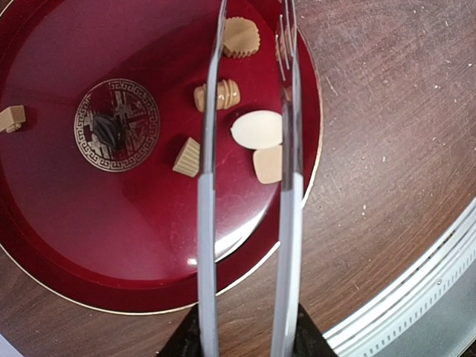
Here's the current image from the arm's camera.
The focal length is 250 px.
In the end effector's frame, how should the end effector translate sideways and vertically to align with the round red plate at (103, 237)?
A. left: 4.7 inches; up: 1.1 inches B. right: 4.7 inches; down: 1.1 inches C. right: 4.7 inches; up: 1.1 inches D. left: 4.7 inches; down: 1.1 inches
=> D.
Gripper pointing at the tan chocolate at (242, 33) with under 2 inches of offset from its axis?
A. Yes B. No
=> B.
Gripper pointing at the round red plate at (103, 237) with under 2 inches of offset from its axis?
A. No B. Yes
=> A.
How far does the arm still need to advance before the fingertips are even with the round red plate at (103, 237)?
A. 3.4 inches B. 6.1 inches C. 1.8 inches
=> A.
